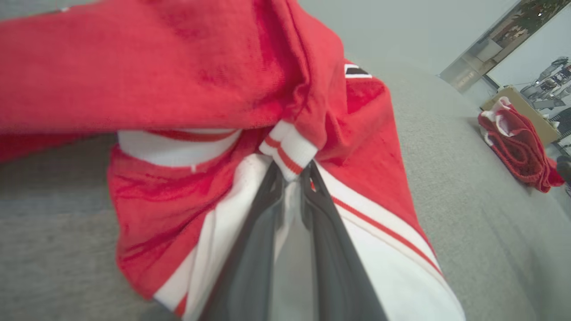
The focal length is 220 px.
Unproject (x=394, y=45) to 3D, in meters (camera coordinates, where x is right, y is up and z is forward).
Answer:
(0.400, 0.396, 0.787)

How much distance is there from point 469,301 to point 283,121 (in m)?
0.173

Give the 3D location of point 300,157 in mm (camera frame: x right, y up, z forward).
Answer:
(6, -2, 91)

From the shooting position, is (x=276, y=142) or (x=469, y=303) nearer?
(x=276, y=142)

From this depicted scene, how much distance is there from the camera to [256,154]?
0.101 m

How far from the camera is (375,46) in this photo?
0.756 metres

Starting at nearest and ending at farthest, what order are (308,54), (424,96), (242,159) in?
1. (308,54)
2. (242,159)
3. (424,96)

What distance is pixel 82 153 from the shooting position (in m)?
0.092

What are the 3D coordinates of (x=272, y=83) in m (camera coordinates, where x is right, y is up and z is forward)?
(-0.005, 0.026, 0.081)

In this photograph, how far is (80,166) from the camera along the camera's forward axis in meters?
0.089

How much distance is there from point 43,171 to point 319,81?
115 mm

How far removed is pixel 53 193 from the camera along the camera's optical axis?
80 millimetres

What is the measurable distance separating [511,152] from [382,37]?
22.50 inches

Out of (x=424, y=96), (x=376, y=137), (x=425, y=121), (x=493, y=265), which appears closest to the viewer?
(x=376, y=137)

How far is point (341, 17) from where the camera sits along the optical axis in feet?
2.027

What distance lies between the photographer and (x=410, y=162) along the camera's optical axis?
0.643ft

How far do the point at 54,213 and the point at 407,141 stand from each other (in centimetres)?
25.6

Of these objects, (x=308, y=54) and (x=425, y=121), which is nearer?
(x=308, y=54)

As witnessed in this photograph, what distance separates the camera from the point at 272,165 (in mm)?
97

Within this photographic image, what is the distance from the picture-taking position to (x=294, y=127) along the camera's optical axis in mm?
87

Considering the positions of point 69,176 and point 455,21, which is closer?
point 69,176

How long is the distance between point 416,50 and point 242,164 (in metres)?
1.023

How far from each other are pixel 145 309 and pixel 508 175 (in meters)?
0.448
